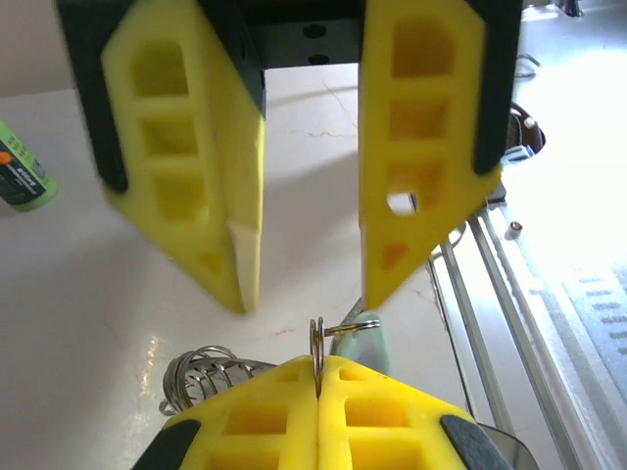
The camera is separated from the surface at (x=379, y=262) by 76 millimeters.
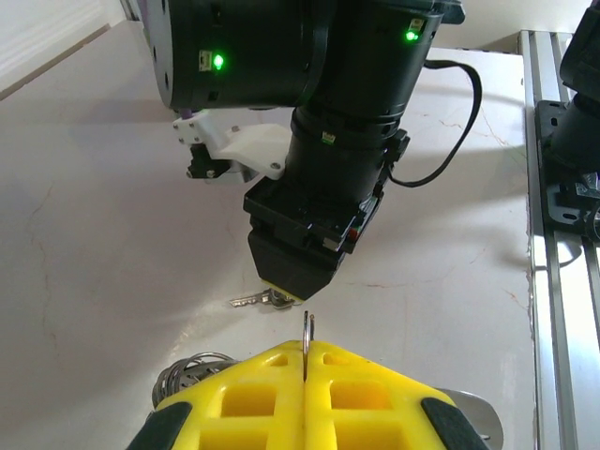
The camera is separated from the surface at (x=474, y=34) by 596 millimeters.
